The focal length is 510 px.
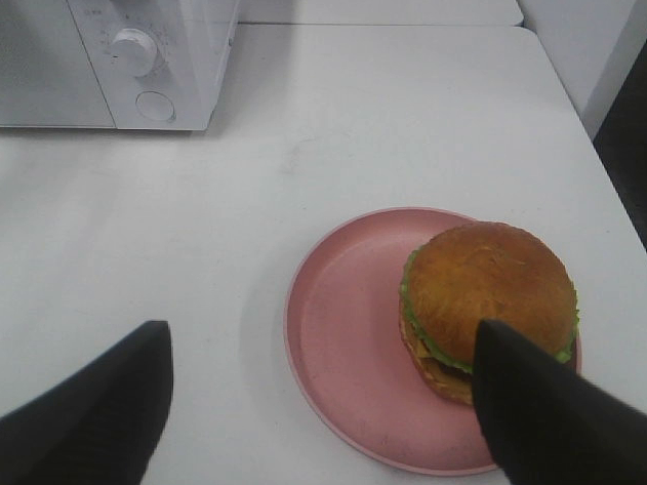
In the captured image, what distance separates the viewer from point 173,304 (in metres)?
0.41

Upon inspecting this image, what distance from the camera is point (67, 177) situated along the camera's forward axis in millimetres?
498

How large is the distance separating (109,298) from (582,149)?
0.47 meters

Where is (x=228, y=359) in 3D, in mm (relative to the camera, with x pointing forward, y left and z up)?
(381, 70, -86)

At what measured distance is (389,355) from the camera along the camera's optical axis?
37.6 cm

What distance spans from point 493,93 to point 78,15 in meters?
0.43

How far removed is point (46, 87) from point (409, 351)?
1.332 feet

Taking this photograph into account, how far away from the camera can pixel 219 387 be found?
1.206ft

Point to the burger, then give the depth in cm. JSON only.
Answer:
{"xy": [488, 288], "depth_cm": 30.5}

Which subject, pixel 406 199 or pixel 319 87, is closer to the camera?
pixel 406 199

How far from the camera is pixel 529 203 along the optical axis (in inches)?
18.74

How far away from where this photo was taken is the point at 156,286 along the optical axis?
0.42 m

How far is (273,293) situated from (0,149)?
33.7 cm

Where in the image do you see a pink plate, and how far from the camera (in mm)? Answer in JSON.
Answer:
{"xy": [345, 346], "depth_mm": 380}

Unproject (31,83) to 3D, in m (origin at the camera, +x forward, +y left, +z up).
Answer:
(0.477, 0.272, 0.148)

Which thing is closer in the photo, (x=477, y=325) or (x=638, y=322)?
(x=477, y=325)

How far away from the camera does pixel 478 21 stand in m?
0.68

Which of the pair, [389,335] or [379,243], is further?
[379,243]

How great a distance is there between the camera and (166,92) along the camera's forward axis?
1.576 ft
